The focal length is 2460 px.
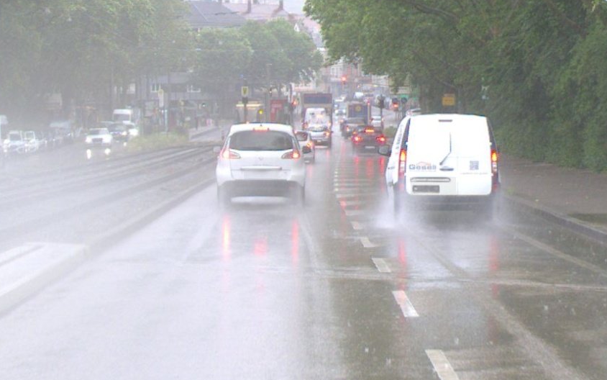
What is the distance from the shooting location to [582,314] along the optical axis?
38.7m

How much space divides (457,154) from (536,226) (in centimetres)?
185

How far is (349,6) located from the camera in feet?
127

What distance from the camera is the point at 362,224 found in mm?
38894

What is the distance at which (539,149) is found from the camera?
127 feet

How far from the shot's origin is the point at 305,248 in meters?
48.5

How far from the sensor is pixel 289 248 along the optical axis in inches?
1909

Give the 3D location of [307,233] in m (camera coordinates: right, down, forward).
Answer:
(0.07, 0.84, 48.41)

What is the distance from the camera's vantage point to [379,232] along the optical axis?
3887 cm

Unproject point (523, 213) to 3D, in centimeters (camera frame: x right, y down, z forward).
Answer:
(346, 37, 3875)

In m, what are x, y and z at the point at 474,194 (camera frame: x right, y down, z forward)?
(2.74, 0.07, 39.55)

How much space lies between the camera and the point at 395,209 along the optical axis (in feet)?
128

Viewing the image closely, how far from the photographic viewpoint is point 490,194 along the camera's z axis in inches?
1556

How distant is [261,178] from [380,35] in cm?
1008
